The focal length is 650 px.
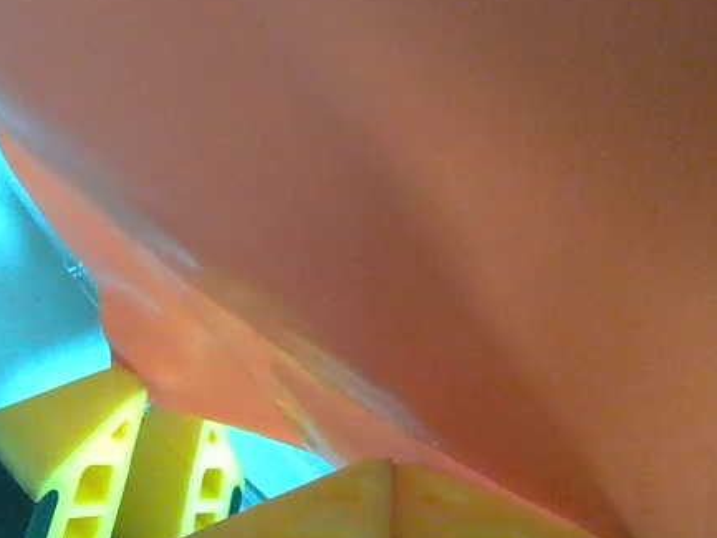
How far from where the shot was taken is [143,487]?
0.20m

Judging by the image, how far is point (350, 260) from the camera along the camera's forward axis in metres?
0.09

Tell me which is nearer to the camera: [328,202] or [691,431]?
[691,431]

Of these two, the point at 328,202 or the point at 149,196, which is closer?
the point at 328,202

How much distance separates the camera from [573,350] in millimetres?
70

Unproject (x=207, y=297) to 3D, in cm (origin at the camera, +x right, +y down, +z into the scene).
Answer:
(-3.0, 0.5, 13.2)

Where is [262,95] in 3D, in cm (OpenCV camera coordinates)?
(-1.3, -2.4, 8.8)

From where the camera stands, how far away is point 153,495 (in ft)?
0.66

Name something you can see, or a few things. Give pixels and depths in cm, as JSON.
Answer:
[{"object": "sheet", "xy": [522, 141], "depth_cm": 6.2}]

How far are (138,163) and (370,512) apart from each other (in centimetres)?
7.9

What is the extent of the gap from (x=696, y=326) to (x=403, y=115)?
3.7cm

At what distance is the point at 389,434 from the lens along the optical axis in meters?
0.11

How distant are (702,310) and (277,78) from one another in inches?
2.25

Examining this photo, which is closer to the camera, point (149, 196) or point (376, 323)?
point (376, 323)

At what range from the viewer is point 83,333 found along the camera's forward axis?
1.820 ft

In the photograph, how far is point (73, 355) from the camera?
0.55m

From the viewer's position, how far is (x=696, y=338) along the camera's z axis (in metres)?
0.06

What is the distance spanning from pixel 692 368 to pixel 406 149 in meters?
0.04
